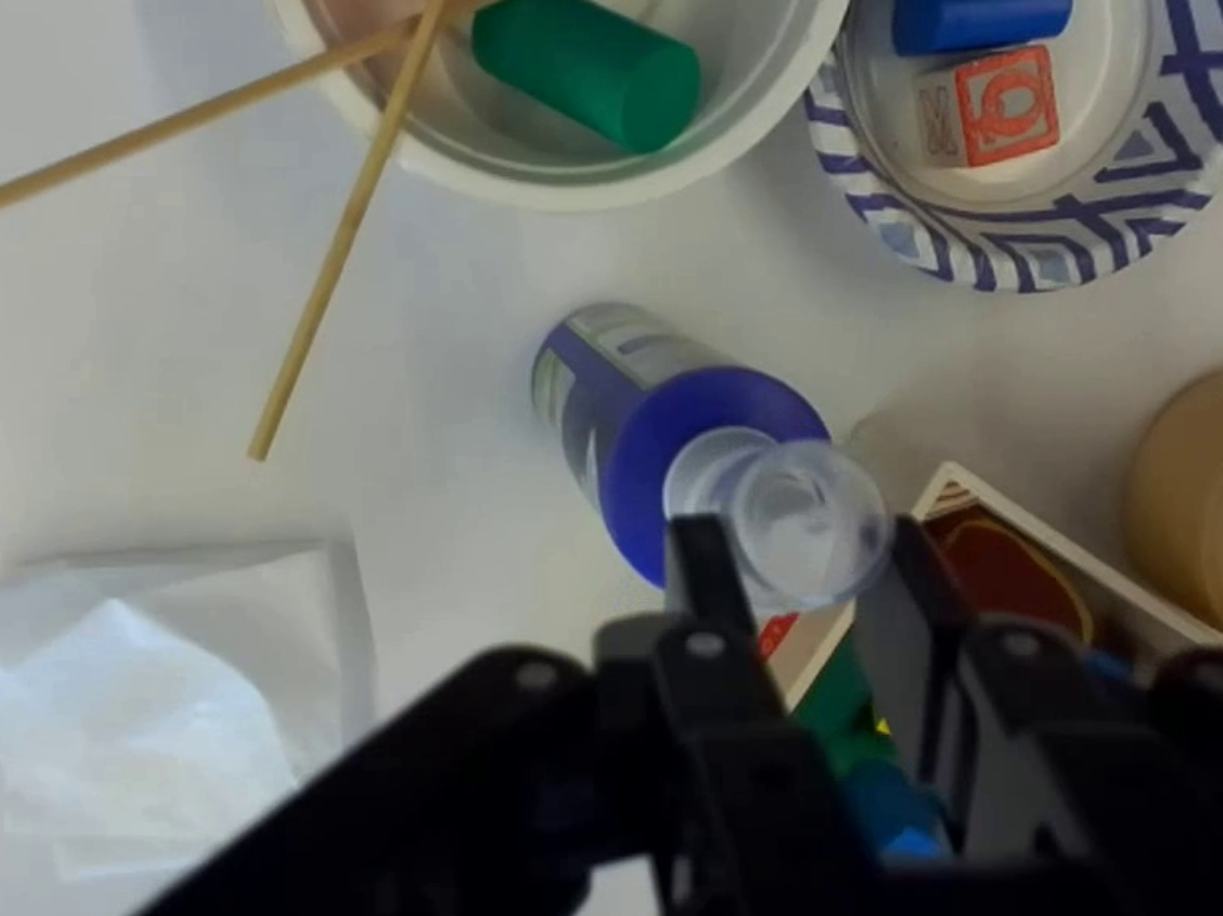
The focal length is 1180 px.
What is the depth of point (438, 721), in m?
0.112
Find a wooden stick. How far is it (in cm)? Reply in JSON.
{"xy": [394, 34], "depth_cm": 29.8}
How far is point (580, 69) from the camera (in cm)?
30.8
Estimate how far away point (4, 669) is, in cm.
34.3
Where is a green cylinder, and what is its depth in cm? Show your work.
Pixel: (607, 71)
Edges: (482, 10), (692, 115)
Span in the image = sqrt((692 - 482)^2 + (115 - 10)^2) = 235 px
Actual span ≈ 6.6 cm
Depth = focal length * actual span / span in the image = 1180 * 6.6 / 235 = 33.1 cm
